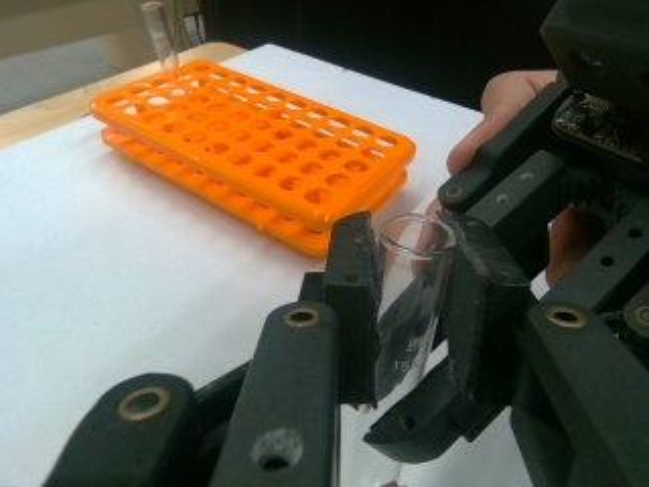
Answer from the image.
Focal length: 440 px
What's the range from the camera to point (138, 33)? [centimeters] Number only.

177.9

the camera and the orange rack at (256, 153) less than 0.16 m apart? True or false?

false

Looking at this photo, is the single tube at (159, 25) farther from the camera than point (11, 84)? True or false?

false

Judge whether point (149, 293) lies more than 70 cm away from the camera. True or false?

false

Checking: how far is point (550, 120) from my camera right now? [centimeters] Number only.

13.5

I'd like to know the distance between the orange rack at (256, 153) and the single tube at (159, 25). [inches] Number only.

5.0

